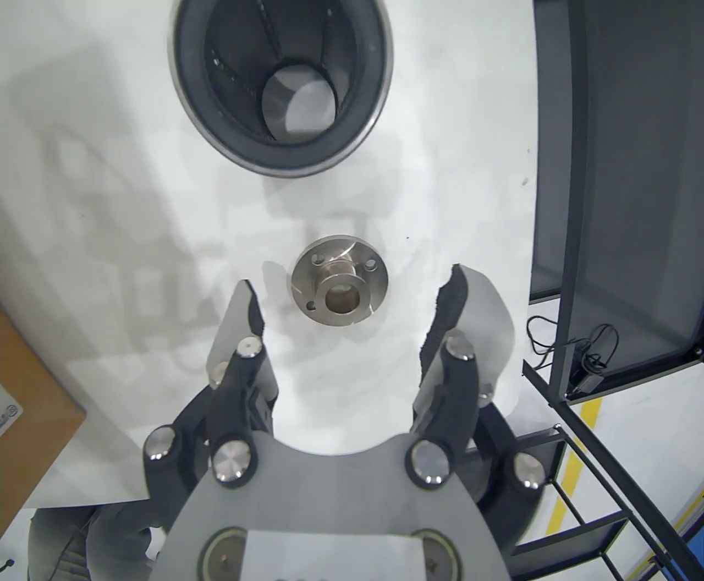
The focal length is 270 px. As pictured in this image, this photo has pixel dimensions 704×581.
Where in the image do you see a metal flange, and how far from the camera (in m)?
(339, 289), 0.149 m

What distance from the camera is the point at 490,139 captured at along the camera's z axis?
0.430 feet

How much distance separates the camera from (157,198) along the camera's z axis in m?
0.130

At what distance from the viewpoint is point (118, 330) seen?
162 millimetres

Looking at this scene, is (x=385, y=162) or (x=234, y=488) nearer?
(x=234, y=488)

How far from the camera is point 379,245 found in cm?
15.1

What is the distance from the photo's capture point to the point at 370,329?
0.176m

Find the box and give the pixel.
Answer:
[33,373]

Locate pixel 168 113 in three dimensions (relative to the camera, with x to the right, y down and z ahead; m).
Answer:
(-0.084, -0.076, 0.115)

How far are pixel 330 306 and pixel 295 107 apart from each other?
102mm

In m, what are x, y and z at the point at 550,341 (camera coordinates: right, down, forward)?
(0.763, 0.238, 0.951)

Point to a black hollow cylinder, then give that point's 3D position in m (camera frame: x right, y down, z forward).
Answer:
(280, 83), at (-0.031, -0.088, 0.115)

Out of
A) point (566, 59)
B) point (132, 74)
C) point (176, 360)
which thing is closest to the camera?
point (132, 74)

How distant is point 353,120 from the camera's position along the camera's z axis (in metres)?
0.063

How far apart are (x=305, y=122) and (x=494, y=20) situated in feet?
0.324

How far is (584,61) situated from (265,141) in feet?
1.500

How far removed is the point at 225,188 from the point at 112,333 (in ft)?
0.416

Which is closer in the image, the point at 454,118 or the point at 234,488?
the point at 234,488

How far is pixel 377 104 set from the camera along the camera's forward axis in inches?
2.40

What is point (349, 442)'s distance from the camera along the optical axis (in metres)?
0.224
